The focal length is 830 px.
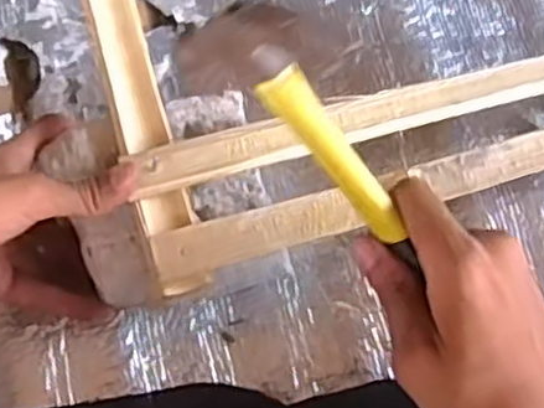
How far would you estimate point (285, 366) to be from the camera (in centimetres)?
55.2

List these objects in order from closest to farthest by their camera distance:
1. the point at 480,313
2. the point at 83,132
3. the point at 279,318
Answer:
the point at 480,313 < the point at 83,132 < the point at 279,318

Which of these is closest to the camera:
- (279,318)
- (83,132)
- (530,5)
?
(83,132)

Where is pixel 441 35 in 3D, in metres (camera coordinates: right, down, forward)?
(0.127, -0.126, 0.610)

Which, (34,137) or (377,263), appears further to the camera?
(34,137)

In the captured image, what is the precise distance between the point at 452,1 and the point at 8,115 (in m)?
0.34

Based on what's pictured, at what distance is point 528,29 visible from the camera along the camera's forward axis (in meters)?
0.62

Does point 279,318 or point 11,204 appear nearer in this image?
point 11,204

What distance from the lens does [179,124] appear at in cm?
51.3

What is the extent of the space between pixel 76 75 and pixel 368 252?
0.966 ft

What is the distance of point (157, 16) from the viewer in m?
0.63

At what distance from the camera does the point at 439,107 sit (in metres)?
0.53

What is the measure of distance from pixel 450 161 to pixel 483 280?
16.7 centimetres

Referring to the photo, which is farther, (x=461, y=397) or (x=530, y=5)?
(x=530, y=5)

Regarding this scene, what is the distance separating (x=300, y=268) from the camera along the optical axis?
0.57 m

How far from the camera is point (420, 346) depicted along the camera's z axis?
0.37 metres

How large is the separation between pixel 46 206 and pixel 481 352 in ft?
0.79

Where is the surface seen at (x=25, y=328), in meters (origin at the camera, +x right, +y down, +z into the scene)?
(-0.156, 0.078, 0.546)

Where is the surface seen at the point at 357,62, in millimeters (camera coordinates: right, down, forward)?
(62, -102, 596)

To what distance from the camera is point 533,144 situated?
1.732 feet

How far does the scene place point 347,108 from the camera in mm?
516

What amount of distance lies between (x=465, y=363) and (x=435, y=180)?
0.17 m

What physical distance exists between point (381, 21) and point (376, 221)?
261 mm
